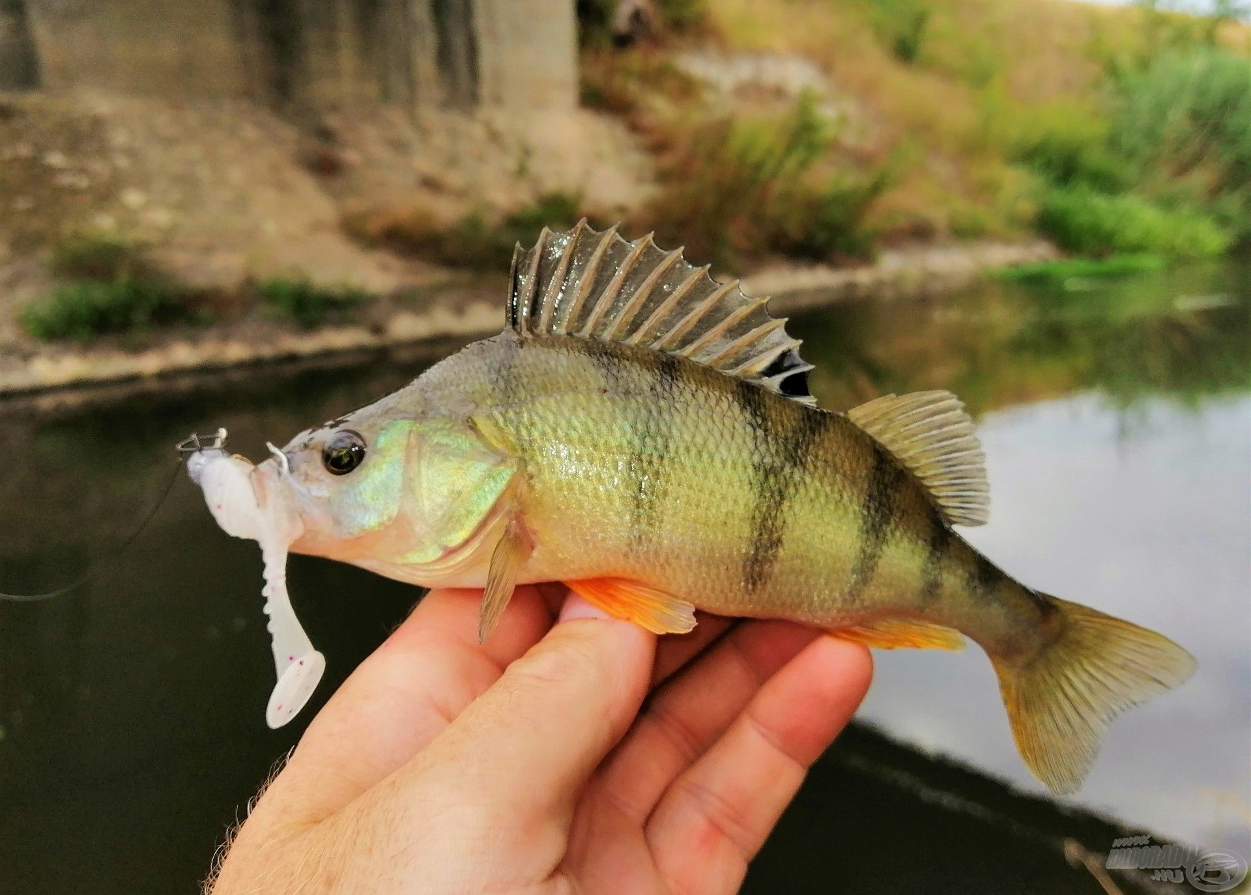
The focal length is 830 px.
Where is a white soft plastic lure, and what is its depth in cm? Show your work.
Pixel: (274, 541)
Edge pixels: (221, 429), (304, 704)
Size in the image = √((304 - 221)² + (704 - 429)²) = 287 px
Real size ≈ 5.1 cm
Depth = focal length · real size / size in the image = 830 · 5.1 / 287 = 14.7 cm
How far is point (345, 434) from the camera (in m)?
0.156
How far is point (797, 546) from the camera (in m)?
0.168
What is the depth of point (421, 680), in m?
0.163
